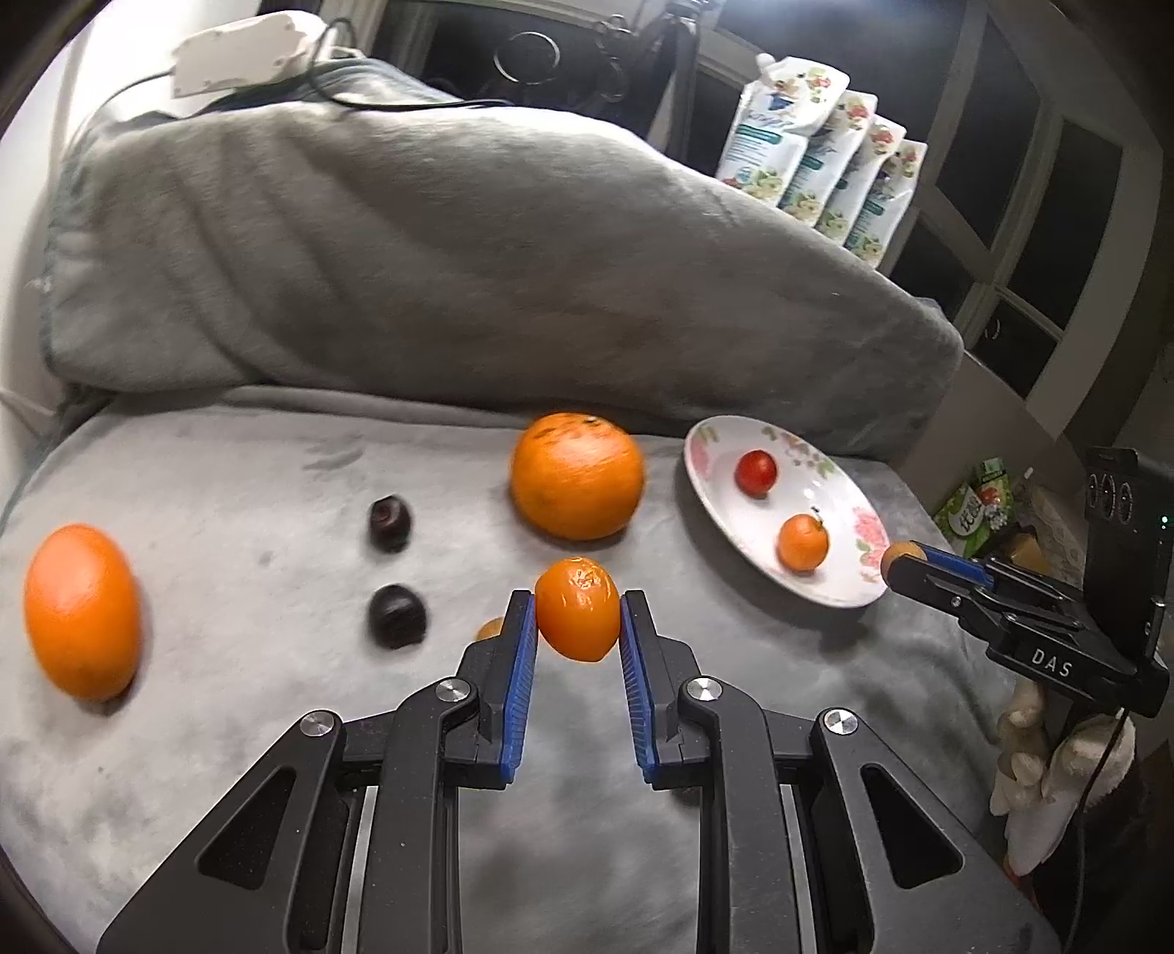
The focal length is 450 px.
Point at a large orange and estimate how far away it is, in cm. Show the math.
Position in the image: (577, 472)
Edges: (511, 463), (642, 489)
Size in the image = sqrt((642 - 511)^2 + (489 - 463)^2) = 134 px
Actual size ≈ 6.8 cm
Depth = focal length * actual size / size in the image = 450 * 6.8 / 134 = 22.8 cm
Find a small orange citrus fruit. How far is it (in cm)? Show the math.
Position in the image: (577, 601)
Edges: (577, 557), (577, 660)
Size in the image = 660 - 557 = 103 px
Actual size ≈ 2.8 cm
Depth = focal length * actual size / size in the image = 450 * 2.8 / 103 = 12.2 cm
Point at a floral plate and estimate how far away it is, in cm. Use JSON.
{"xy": [808, 481], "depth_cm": 33.8}
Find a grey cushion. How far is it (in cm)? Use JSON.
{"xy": [234, 505], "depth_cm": 18.7}
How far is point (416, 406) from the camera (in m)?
0.281
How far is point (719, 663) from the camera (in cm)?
21.1
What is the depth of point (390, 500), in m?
0.202
